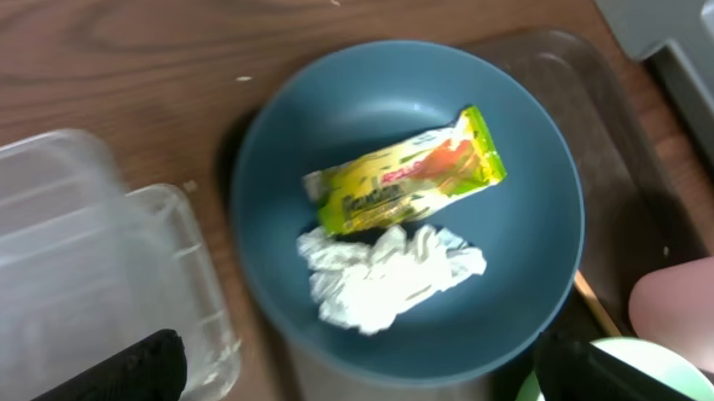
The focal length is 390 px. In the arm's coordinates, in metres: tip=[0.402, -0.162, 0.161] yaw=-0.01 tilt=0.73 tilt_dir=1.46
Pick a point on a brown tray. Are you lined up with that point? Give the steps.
Brown tray: pixel (642, 239)
Spot straight below the gripper: (335, 332)
Gap right in the picture ≈ 0.221 m
Gap up in the picture ≈ 0.065 m
Picture right, in the arm's axes = (cos(yaw), sin(yaw)) = (cos(-0.01), sin(-0.01)) = (1.000, -0.010)
Picture up, in the arm's axes = (-sin(yaw), cos(yaw)) = (0.010, 1.000)
Move = gap right * picture right + gap up * picture up = 0.221 * (1.000, -0.010) + 0.065 * (0.010, 1.000) = (0.222, 0.063) m
Target = tip + move = (0.402, -0.162) + (0.222, 0.063) = (0.624, -0.099) m
Distance to move = sqrt(0.222^2 + 0.063^2) = 0.231 m
Lined up (within 0.02 m)? 0.231 >= 0.02, so no
